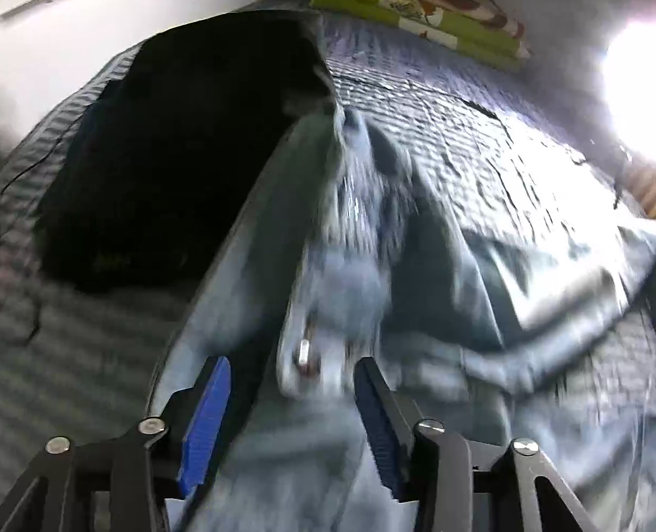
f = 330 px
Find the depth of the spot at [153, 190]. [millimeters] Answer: 253 millimeters.
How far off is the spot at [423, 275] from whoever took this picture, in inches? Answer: About 9.8 inches from the camera.
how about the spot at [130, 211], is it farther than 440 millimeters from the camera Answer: no
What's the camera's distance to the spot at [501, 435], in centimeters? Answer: Roughly 21.2 centimeters from the viewpoint.
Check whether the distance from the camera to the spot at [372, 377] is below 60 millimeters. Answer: no
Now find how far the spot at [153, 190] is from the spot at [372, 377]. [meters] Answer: Around 0.245 meters.
